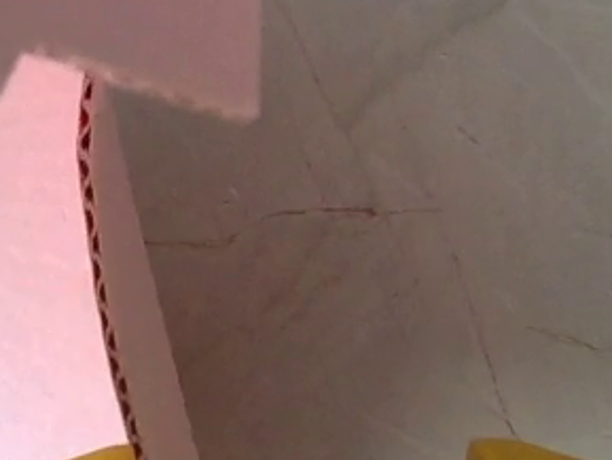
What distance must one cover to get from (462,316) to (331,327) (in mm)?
28

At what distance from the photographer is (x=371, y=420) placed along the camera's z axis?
0.151m

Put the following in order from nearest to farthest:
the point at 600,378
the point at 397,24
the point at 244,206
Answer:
the point at 600,378 → the point at 397,24 → the point at 244,206

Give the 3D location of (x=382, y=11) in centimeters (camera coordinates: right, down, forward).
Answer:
(1.4, -3.9, 14.9)

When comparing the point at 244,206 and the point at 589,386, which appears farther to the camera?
the point at 244,206

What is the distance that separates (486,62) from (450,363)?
50 millimetres

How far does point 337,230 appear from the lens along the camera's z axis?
156 mm

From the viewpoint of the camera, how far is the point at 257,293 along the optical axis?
16.9cm

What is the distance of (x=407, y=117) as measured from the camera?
0.477 ft

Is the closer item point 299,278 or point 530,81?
point 530,81

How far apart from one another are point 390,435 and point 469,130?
0.055 metres

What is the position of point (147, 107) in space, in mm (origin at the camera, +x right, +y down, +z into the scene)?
(-37, -29, 192)

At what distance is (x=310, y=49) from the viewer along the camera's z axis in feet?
0.523

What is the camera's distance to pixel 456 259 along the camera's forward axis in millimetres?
139

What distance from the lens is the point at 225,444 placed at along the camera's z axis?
175 mm

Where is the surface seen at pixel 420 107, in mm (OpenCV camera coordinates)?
(20, -21, 144)

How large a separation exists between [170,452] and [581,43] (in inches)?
3.30

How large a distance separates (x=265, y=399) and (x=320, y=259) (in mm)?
31

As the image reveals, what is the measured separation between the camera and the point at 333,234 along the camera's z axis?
0.513 feet

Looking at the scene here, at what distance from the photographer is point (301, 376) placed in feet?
0.531

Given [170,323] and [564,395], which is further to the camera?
[170,323]

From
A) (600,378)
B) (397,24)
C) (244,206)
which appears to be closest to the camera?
(600,378)

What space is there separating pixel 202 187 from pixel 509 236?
7.2 cm
